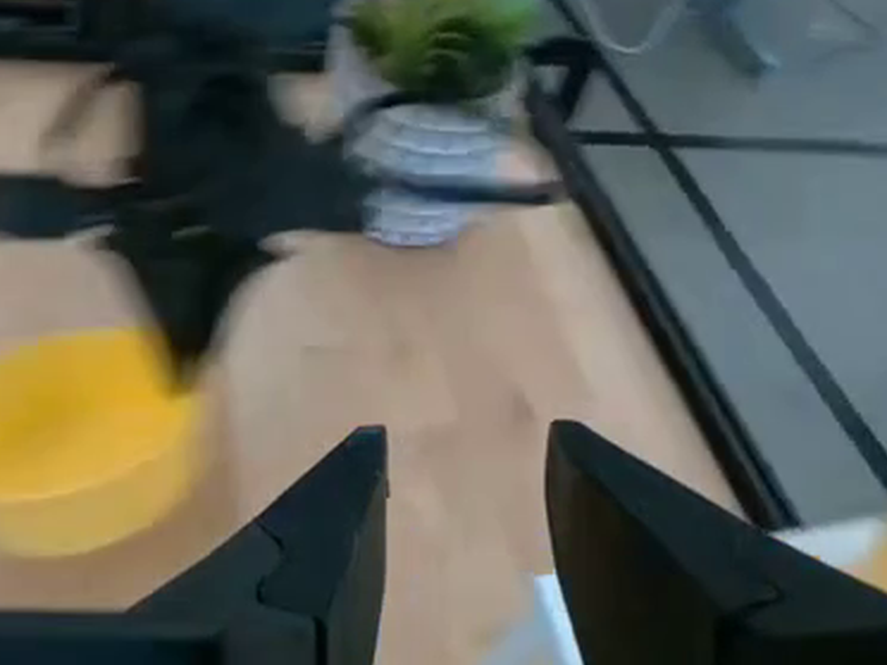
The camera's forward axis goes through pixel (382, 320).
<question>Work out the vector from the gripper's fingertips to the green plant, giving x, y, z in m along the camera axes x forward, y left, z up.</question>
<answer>(0.360, -0.023, 0.196)</answer>
